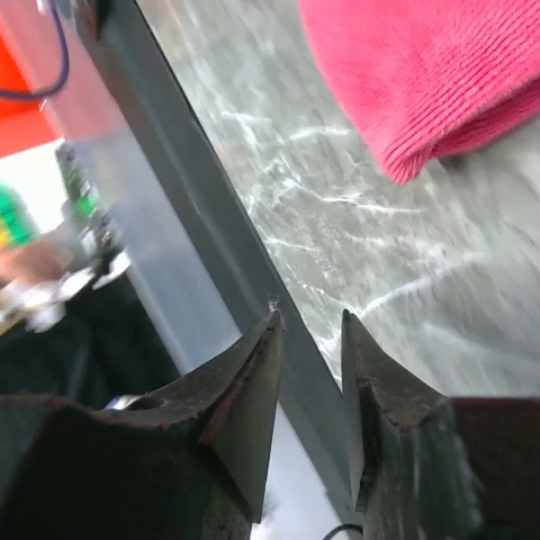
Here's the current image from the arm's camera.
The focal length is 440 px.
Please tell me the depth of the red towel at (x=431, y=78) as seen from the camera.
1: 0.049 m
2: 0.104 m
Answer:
2: 0.104 m
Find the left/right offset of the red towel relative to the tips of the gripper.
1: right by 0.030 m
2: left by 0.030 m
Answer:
1: right by 0.030 m
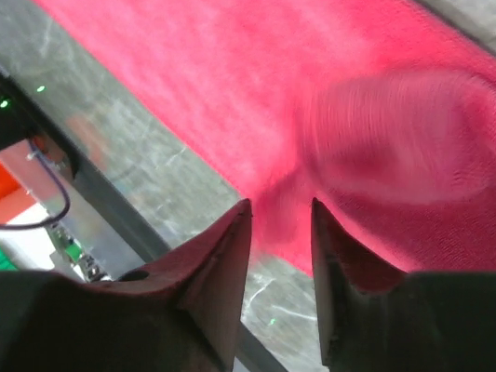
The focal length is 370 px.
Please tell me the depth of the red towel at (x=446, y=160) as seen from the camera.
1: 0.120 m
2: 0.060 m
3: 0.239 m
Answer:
1: 0.120 m
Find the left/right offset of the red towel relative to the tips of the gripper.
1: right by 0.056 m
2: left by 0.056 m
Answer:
1: right by 0.056 m
